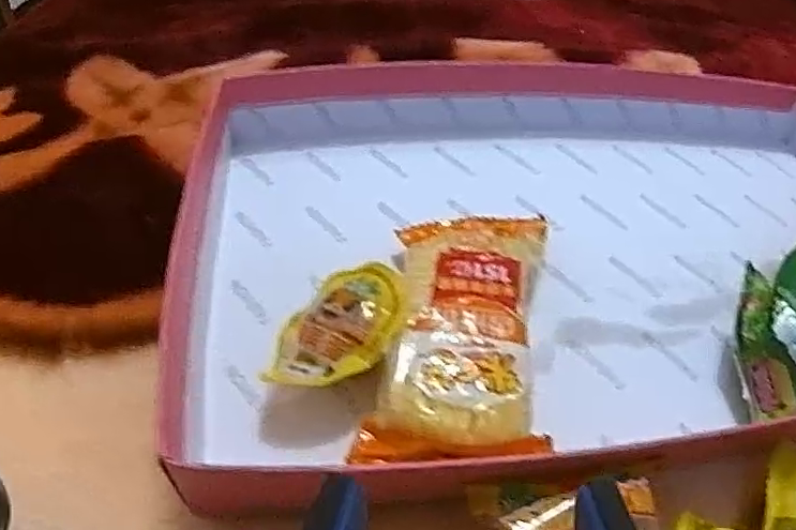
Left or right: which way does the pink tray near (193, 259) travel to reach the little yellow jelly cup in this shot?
right
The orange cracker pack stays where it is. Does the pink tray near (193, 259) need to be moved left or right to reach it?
right
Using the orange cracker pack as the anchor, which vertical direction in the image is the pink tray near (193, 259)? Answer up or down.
up
